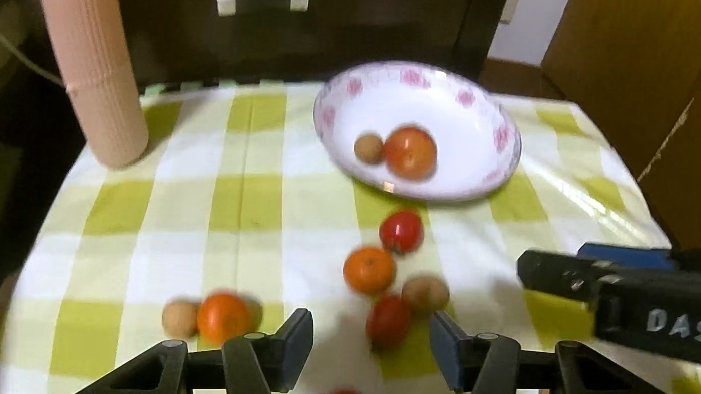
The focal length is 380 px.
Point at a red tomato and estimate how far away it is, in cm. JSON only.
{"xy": [401, 231], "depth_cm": 25.8}
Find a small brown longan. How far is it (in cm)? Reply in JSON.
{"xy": [370, 144], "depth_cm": 29.5}
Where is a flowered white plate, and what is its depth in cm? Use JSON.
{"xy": [381, 96], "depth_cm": 36.4}
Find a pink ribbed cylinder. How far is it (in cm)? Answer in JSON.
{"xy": [92, 12], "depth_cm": 17.1}
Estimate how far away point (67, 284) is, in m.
0.210
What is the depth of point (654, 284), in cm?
8.8
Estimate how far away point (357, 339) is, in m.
0.232
